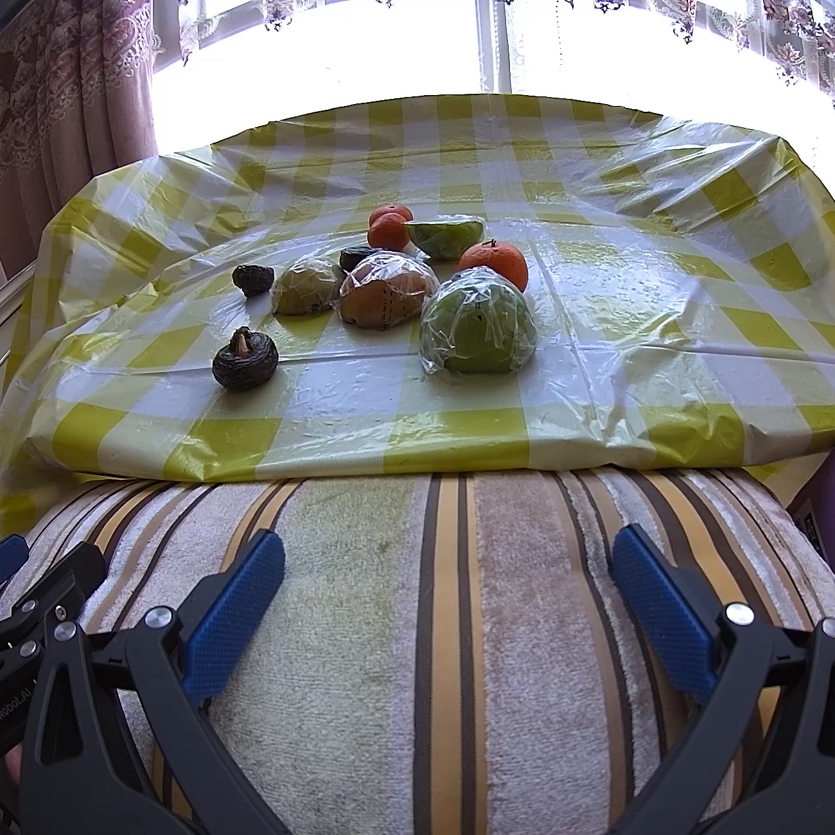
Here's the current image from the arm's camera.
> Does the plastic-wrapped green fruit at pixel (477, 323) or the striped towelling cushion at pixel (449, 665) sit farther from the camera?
The plastic-wrapped green fruit
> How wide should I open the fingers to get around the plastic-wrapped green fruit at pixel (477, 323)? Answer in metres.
~0.056 metres
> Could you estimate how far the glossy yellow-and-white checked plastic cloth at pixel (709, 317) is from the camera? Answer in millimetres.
~231 millimetres
